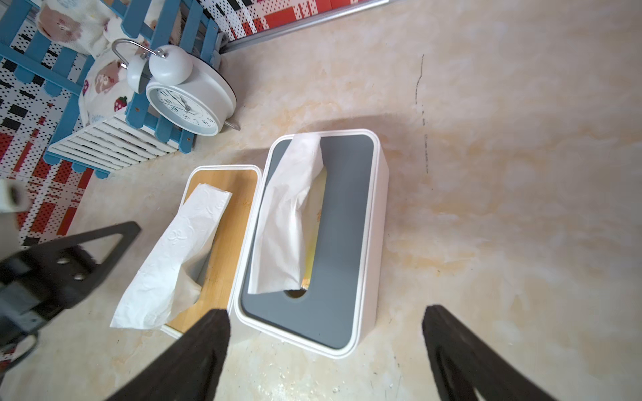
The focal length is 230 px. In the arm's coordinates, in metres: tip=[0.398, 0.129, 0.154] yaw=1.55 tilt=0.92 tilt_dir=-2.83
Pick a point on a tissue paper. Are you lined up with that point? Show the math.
Tissue paper: at (163, 290)
Going straight down, the gripper lands at: (373, 312)
Offset right in the image: about -0.166 m
Offset up in the image: about 0.014 m
Image right, in the arm's axes = (cos(yaw), sin(yaw)) = (cos(1.55), sin(1.55)) = (0.021, 1.000)
Image up, in the arm's axes = (-sin(yaw), cos(yaw)) = (-1.000, 0.021)
Move = offset right * image right + offset up * image up = -0.166 * (0.021, 1.000) + 0.014 * (-1.000, 0.021) = (-0.017, -0.166) m
New position = tip + move = (0.398, 0.129) + (-0.017, -0.166) = (0.381, -0.037) m
Length of the move = sqrt((-0.017)^2 + (-0.166)^2) = 0.167 m
Lined up (within 0.02 m)? 0.167 >= 0.02, so no
